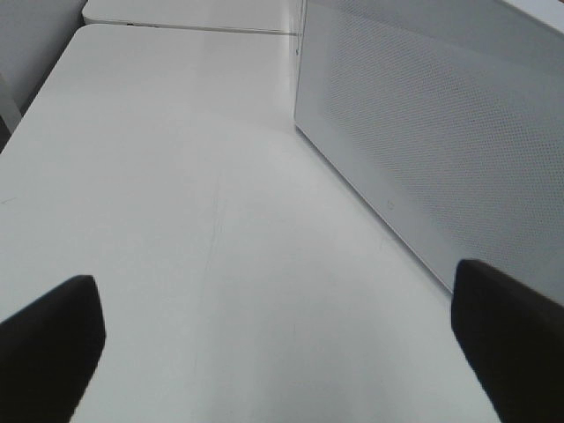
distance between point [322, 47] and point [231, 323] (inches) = 11.0
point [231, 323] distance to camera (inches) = 14.6
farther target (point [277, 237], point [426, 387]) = point [277, 237]
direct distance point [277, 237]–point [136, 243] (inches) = 5.4
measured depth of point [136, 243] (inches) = 16.6
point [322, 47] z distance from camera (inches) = 17.2
